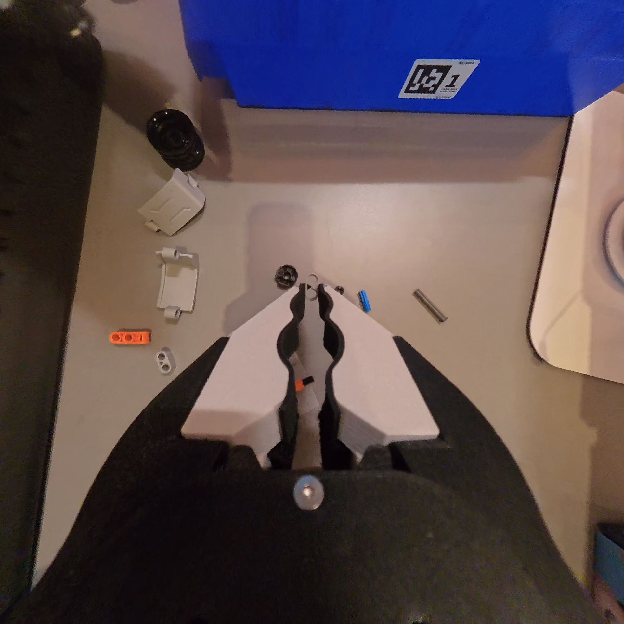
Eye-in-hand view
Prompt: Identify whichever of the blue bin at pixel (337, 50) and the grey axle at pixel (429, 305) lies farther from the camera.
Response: grey axle

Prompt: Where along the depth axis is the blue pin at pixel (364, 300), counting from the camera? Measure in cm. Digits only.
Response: 19.2

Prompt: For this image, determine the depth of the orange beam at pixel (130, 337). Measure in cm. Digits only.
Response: 18.1

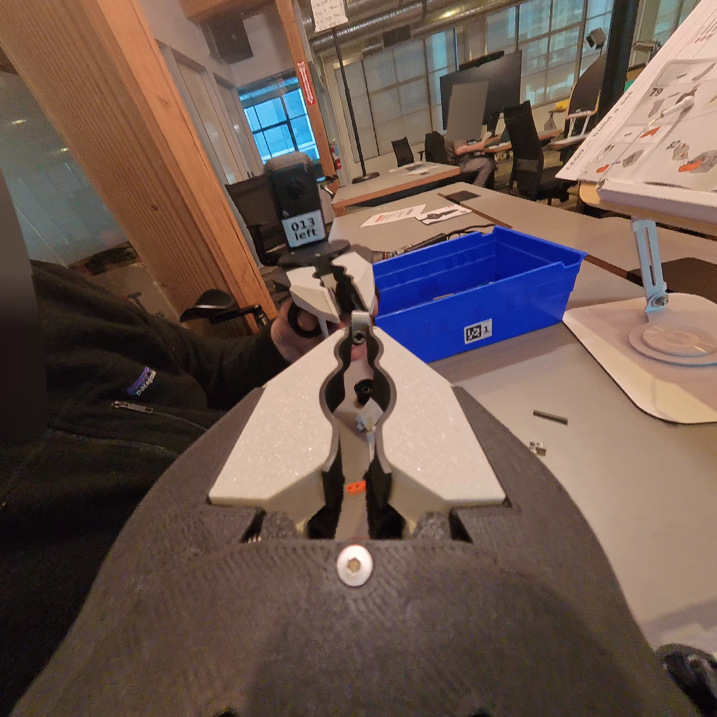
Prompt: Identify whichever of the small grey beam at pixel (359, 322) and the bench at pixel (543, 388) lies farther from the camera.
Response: bench

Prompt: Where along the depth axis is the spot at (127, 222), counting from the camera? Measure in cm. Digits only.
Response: 61.2

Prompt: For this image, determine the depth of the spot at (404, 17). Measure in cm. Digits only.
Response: 492.0

